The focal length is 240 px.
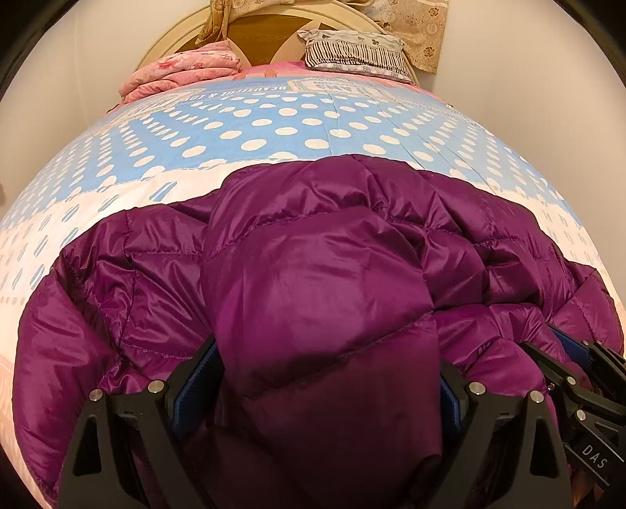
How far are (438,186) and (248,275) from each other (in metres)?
0.107

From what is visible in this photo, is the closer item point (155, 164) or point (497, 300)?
point (497, 300)

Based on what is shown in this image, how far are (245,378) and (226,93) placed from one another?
62.6 cm

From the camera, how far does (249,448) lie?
0.065 m

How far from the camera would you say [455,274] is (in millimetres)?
101

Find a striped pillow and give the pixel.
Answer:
[352,55]

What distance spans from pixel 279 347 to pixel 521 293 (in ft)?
0.448

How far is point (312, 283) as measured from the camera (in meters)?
0.075

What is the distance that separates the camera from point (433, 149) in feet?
0.915

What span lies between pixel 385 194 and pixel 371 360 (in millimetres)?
72

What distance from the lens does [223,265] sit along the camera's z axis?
0.087 metres

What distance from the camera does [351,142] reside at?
0.255 m

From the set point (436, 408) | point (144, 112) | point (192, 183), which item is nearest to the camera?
point (436, 408)

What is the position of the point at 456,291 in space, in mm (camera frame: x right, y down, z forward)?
(68, 10, 103)

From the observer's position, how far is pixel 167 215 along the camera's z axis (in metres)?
0.115

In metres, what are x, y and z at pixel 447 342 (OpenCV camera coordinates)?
(0.061, 0.033, 0.096)

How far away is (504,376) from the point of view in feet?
0.250

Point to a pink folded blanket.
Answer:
[180, 74]

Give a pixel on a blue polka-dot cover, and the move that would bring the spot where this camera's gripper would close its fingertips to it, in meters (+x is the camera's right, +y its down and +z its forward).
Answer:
[274,125], offset (-0.053, -0.224, 0.148)

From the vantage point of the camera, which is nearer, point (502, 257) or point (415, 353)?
point (415, 353)
